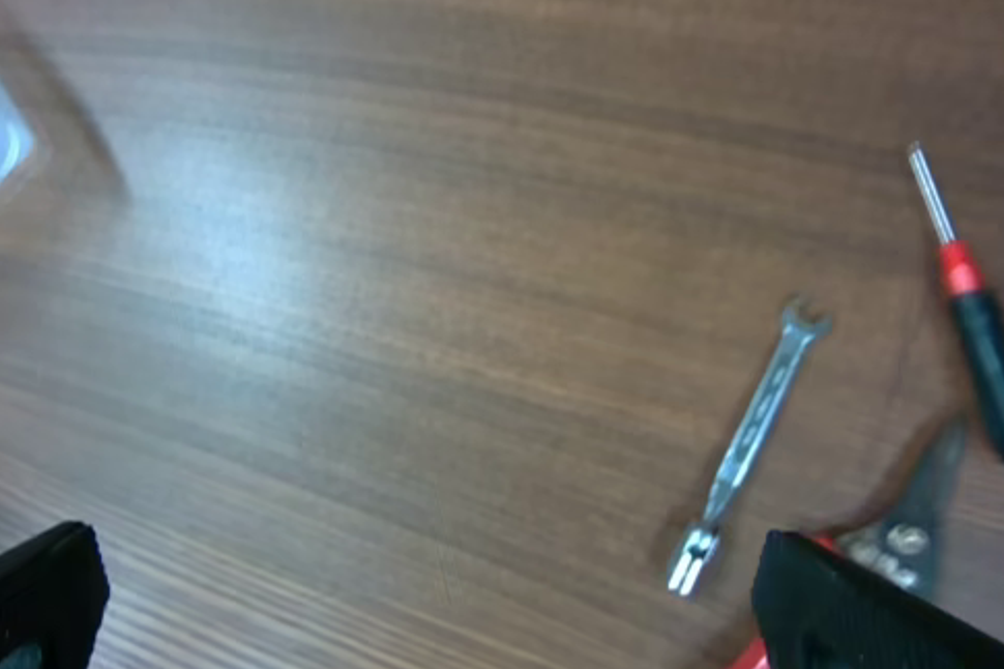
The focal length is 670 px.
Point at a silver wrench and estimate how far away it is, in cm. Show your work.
Pixel: (748, 450)
Edges: (669, 588), (807, 317)
Size in the image = √((807 − 669)² + (588 − 317)²) = 304 px
Real size ≈ 14.1 cm
Depth = focal length × real size ÷ size in the image = 670 × 14.1 ÷ 304 = 31.1 cm
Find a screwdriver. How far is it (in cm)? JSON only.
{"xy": [988, 357], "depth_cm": 28.1}
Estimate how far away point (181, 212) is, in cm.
41.2
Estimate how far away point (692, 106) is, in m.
0.345
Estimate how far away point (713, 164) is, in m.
0.338
